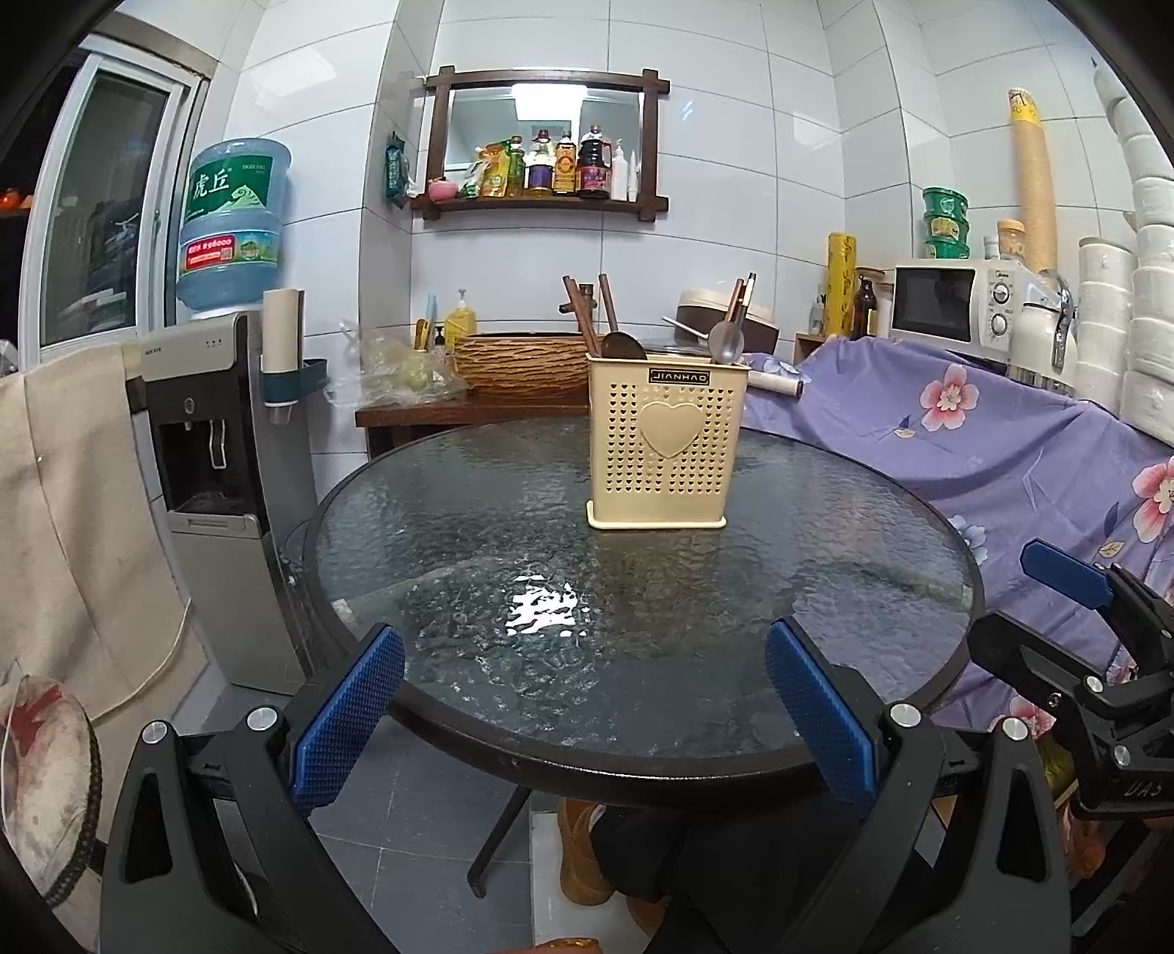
| nearer item, the cream perforated utensil holder vs the woven basket | The cream perforated utensil holder |
| the dark wooden spoon near [622, 343] distance from lens | 36.9 centimeters |
| sensor-to-metal spoon near [727, 342] distance | 38.9 centimeters |
